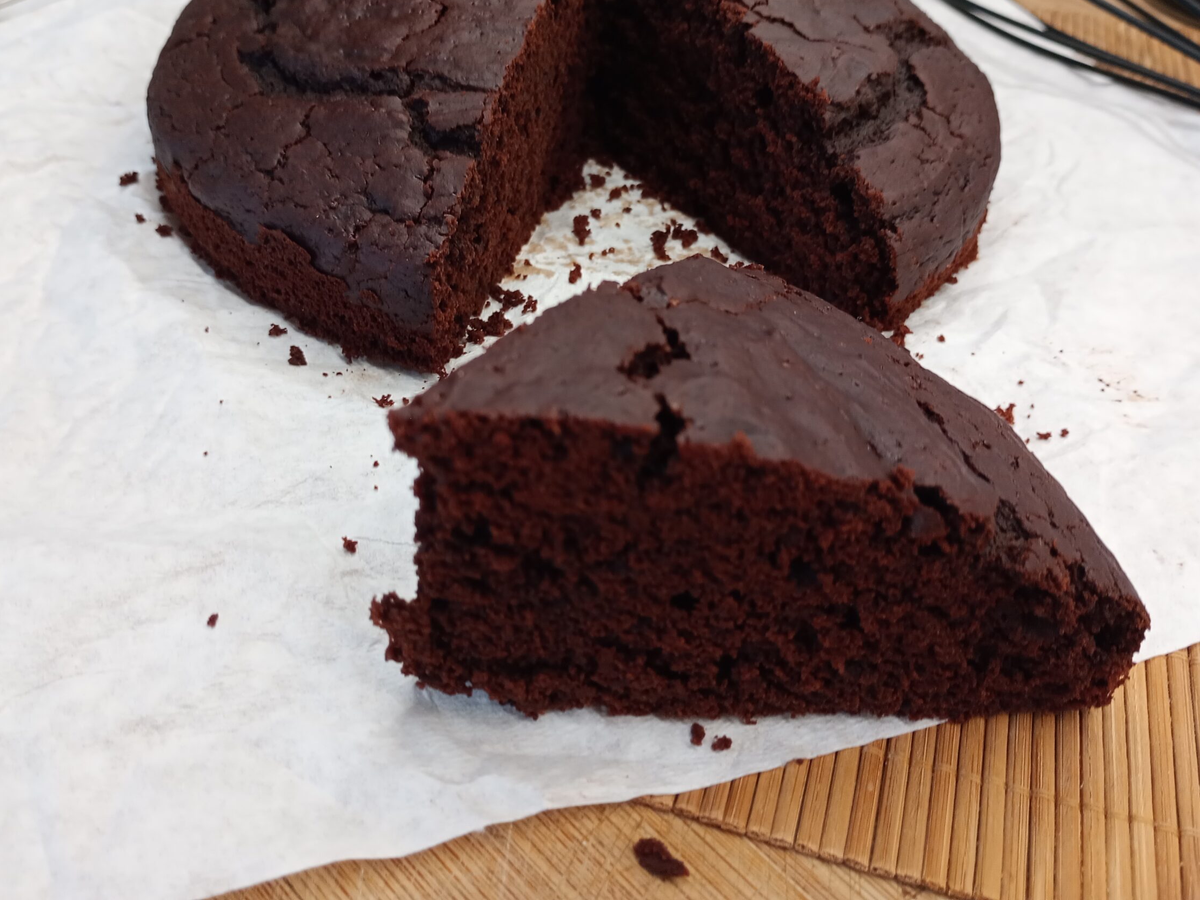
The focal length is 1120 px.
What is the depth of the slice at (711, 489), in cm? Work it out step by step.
Edge pixels: (374, 600), (1150, 621)
Physical span ≈ 12.8 cm
Span in pixels = √((1150 - 374)² + (621 - 600)²) = 776 px
Depth = focal length · physical span / span in pixels = 1120 · 12.8 / 776 = 18.5 cm
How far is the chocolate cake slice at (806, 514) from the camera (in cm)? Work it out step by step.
Edge pixels: (373, 601), (1147, 620)
Physical span ≈ 12.8 cm
Span in pixels = √((1147 - 373)² + (620 - 601)²) = 774 px
Depth = focal length · physical span / span in pixels = 1120 · 12.8 / 774 = 18.5 cm
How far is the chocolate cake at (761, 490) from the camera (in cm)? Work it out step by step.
Edge pixels: (370, 612), (1151, 621)
Physical span ≈ 12.9 cm
Span in pixels = √((1151 - 370)² + (621 - 612)²) = 781 px
Depth = focal length · physical span / span in pixels = 1120 · 12.9 / 781 = 18.5 cm
